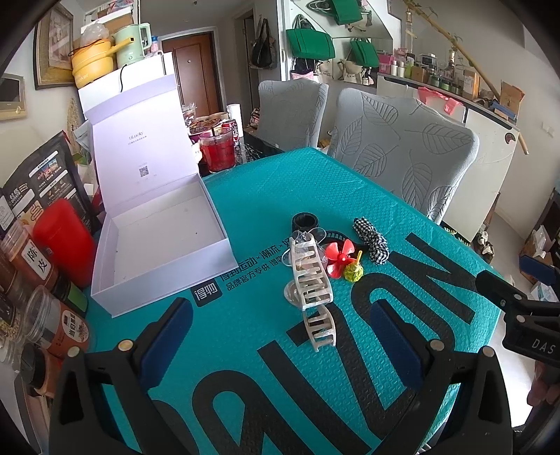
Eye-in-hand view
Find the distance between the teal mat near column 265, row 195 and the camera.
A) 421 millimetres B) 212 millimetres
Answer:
A
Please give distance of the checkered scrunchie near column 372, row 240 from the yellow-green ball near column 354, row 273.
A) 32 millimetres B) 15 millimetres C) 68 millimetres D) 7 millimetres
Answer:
C
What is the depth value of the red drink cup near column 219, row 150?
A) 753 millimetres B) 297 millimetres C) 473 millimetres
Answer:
C
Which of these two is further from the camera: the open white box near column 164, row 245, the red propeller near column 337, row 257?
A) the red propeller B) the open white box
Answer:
B
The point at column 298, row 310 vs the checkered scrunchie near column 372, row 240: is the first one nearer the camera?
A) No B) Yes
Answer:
B
